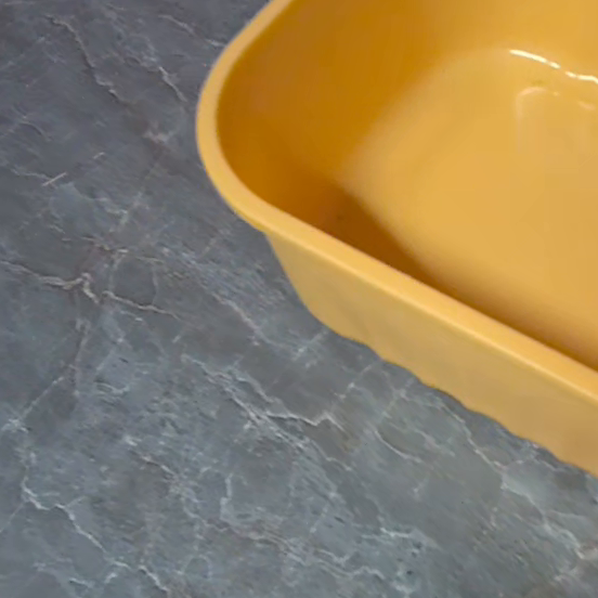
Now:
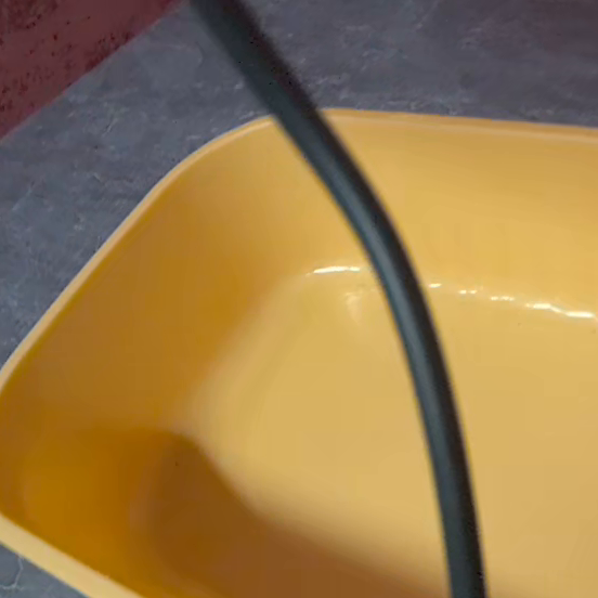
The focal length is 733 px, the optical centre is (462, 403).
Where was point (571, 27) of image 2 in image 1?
out of view
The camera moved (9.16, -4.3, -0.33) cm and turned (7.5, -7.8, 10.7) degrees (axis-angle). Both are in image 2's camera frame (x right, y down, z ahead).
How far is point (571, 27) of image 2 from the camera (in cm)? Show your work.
In image 1: out of view, so can't triangulate
Depth by eye ≈ 36.2 cm
